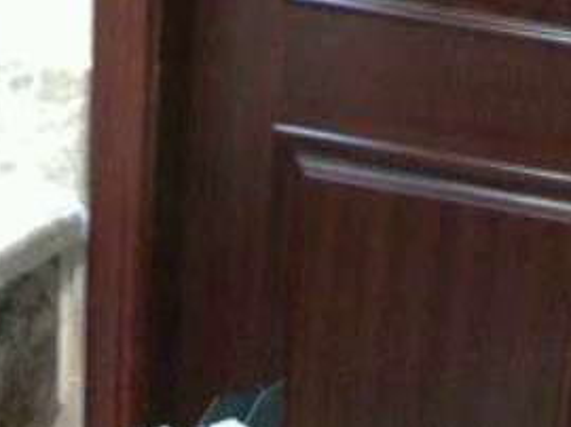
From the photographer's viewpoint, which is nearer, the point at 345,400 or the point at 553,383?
the point at 553,383

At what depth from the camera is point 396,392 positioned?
970mm

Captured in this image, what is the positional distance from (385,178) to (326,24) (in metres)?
0.171

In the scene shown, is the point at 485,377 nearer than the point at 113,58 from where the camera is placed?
No

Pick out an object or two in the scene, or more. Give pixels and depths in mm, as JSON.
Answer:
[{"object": "door", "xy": [468, 83], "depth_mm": 866}]

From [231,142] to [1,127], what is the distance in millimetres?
282

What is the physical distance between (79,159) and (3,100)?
111mm

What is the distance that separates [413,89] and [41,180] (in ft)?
1.575

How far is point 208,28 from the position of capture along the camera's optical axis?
3.092 feet

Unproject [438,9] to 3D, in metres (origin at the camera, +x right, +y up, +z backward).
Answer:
(0.197, 0.197, -0.862)

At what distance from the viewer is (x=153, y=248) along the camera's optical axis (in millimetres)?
929

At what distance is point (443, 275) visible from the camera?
91.9cm

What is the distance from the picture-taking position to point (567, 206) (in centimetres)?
85.8

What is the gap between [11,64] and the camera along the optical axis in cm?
94.1

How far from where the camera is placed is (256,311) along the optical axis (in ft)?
3.263

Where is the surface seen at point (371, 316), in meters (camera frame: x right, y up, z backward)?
(0.121, -0.106, -0.958)

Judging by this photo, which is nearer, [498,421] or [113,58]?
[113,58]

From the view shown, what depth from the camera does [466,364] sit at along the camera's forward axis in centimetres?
93.6
